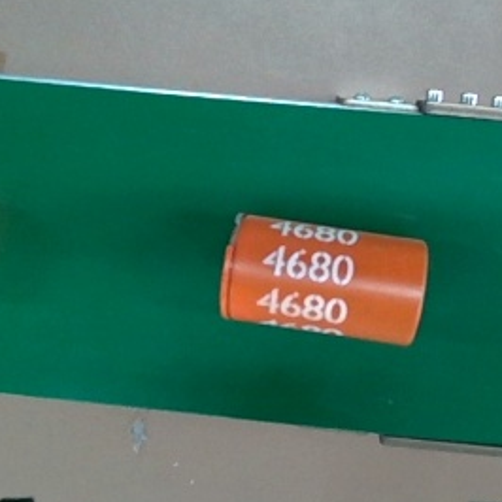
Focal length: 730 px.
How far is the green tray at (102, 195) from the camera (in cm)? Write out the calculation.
Actual size ≈ 14.6 cm
Edge pixels: (114, 402), (148, 90)
Size in pixels = √((148 − 114)² + (402 − 90)²) = 314 px
Distance = focal length × actual size / size in pixels = 730 × 14.6 / 314 = 33.9 cm
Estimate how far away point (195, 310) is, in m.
0.335
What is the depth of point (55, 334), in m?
0.341
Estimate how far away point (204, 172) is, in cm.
32.0
